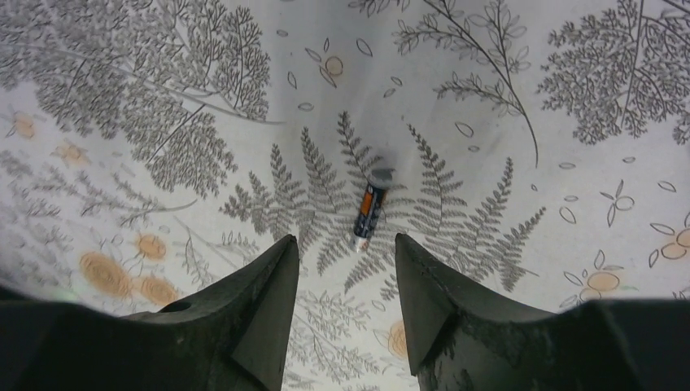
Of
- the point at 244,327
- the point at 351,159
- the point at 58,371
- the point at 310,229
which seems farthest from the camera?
the point at 310,229

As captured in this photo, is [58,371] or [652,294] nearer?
[58,371]

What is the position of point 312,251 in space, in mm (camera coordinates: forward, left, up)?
(191, 19, -28)

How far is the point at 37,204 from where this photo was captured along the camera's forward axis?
0.22m

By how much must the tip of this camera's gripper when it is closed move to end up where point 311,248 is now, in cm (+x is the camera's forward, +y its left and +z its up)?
(4.1, 1.9, -0.8)

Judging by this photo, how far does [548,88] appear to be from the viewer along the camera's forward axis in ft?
0.42

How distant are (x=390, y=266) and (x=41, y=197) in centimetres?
21.9

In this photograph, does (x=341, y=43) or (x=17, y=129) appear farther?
(x=17, y=129)

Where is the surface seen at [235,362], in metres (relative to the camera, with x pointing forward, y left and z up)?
(0.069, 0.022, -0.032)

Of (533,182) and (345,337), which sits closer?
(533,182)

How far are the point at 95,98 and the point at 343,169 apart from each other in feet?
0.43

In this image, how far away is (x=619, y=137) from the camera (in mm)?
132

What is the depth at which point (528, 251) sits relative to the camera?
0.16 meters

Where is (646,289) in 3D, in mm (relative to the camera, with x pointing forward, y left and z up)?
(160, -137, -41)

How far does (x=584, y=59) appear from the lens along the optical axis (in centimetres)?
12.3

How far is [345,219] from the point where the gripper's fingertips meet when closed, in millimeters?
28

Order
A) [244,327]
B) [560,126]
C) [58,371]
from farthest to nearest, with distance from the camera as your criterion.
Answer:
[560,126]
[244,327]
[58,371]

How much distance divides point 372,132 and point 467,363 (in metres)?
0.11

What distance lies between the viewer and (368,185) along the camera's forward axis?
16.0 cm

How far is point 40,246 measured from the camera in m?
0.24

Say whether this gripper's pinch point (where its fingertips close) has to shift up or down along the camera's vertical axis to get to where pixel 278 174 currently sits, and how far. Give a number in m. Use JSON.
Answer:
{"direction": "up", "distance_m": 0.030}

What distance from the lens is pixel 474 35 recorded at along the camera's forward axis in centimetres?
12.7

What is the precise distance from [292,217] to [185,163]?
6.2 cm

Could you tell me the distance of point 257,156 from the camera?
170 mm

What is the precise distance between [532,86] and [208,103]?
0.14m

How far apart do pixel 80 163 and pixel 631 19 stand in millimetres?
260

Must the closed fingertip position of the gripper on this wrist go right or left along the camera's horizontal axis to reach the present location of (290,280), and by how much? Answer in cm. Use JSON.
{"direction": "left", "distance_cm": 2.1}
